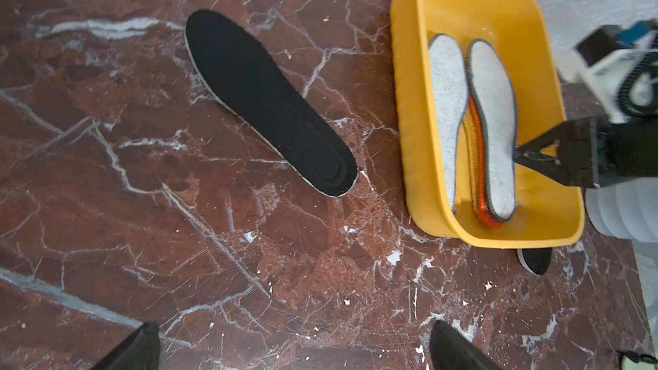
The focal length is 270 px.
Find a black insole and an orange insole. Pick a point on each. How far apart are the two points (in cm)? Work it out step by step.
Black insole: pixel (266, 103), depth ~ 28.6 cm
Orange insole: pixel (477, 162), depth ~ 37.4 cm
Gap across the image ~ 28.9 cm
Depth gap = 37.4 - 28.6 = 8.8 cm
Distance = sqrt(gap across the image**2 + depth gap**2) = sqrt(28.9**2 + 8.8**2) = 30.2 cm
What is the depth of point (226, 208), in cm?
26.0
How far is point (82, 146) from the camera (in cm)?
22.8
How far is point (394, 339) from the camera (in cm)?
29.7
